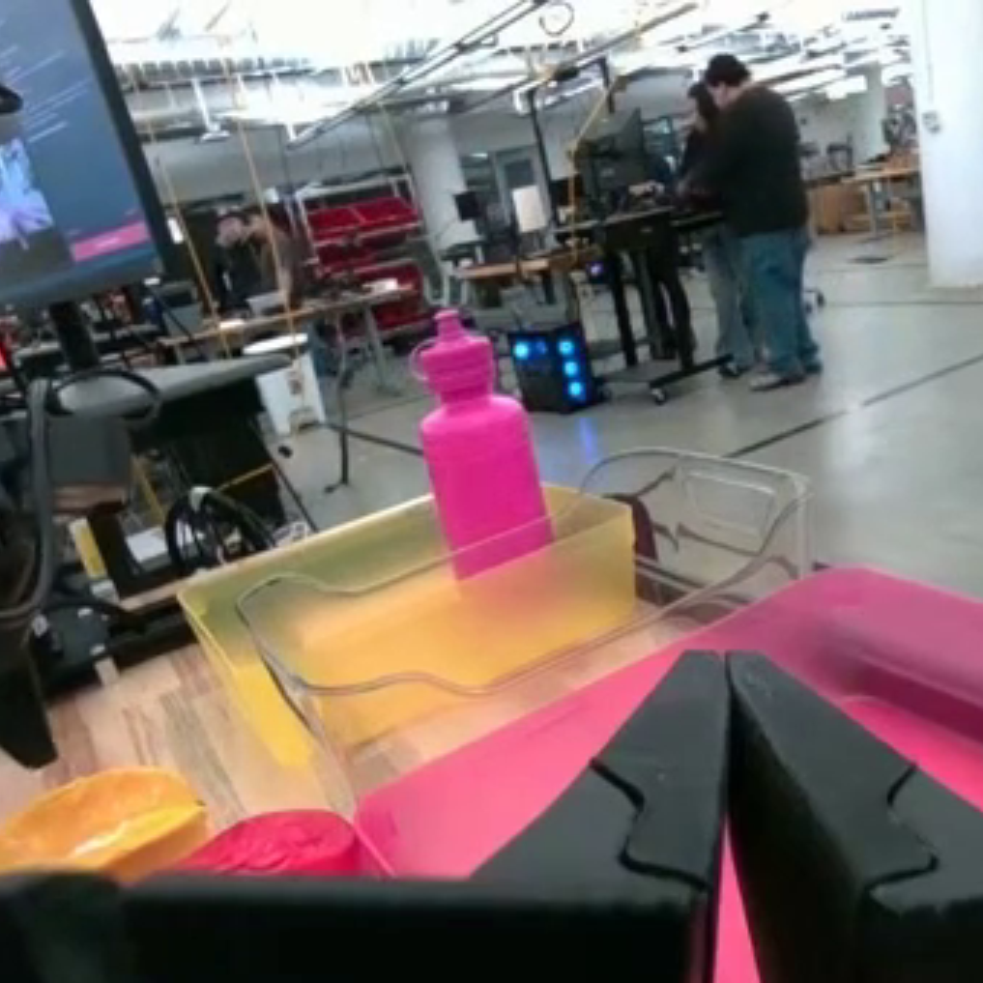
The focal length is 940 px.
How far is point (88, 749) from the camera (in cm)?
57.2
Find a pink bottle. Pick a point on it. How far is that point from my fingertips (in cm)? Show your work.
Where the fingertips would meet: at (723, 685), depth ≈ 10.9 cm
Pink bottle: at (474, 433), depth ≈ 60.7 cm
Ahead = object depth − fingertip depth = 60.7 − 10.9 = 49.8 cm
Right of the fingertips ≈ -11.3 cm
Down from the fingertips ≈ -7.8 cm
Total distance = √(ahead² + right² + down²) = √(49.8² + (-11.3)² + (-7.8)²) = 51.7 cm
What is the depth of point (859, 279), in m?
6.748
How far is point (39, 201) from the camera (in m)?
1.007
